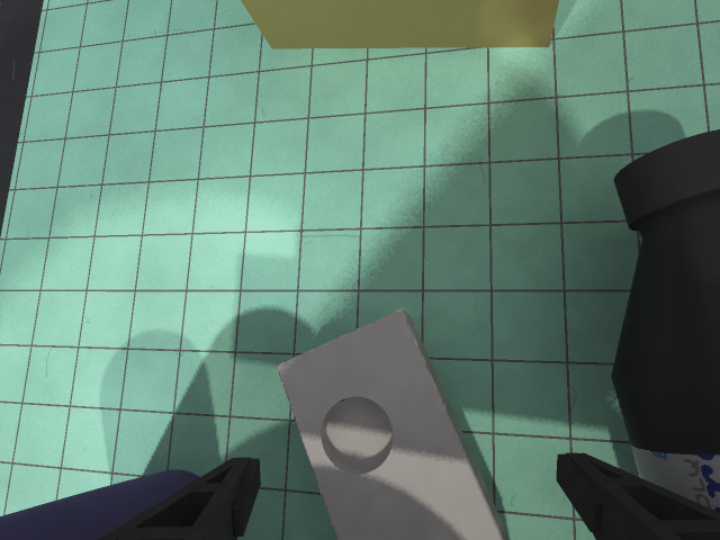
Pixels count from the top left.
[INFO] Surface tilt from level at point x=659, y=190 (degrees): 45
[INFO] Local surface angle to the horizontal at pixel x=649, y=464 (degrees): 79
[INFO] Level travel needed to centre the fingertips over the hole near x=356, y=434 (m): 0.018
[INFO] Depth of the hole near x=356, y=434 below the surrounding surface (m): 0.005
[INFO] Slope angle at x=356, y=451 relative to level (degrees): 0
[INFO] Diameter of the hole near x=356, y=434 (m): 0.020
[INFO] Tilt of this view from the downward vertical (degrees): 18
